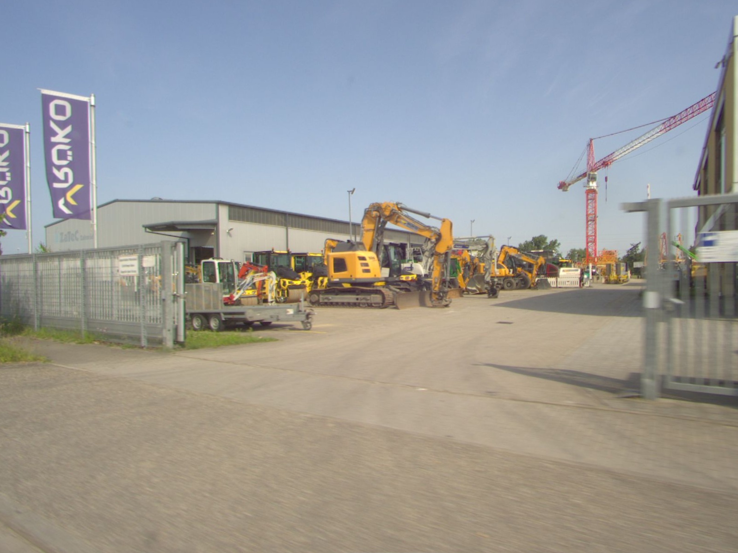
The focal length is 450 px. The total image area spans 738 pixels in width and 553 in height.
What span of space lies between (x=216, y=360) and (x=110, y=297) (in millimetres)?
4485

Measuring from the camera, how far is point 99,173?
40.9ft

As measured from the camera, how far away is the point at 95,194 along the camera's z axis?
12328 mm

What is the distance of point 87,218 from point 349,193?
25359 mm

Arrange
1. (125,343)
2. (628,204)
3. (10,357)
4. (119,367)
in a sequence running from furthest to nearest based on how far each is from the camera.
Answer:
1. (125,343)
2. (10,357)
3. (119,367)
4. (628,204)

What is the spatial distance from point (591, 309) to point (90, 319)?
57.1ft

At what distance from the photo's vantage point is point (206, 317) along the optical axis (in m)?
12.9

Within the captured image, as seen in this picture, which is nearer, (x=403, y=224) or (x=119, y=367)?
(x=119, y=367)

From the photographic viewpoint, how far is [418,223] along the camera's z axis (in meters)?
20.3

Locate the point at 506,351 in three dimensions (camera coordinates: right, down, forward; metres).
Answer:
(2.69, 1.40, 8.69)

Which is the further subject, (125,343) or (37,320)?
(37,320)

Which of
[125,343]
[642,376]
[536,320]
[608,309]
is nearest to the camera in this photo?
[642,376]

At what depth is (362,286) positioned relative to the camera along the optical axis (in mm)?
21790

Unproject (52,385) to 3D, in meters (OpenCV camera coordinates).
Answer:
(-4.43, 1.48, 6.59)

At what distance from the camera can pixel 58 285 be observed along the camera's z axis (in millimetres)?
12403

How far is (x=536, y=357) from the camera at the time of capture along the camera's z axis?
7880mm

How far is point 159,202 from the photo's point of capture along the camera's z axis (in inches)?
1815

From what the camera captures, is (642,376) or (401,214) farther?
(401,214)

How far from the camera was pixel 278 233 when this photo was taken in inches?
1850

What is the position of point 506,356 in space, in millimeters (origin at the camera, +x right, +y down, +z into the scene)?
(2505, 1400, 8120)

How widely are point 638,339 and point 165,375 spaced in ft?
31.3

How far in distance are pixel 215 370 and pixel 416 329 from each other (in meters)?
6.41

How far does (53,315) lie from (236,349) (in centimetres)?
635
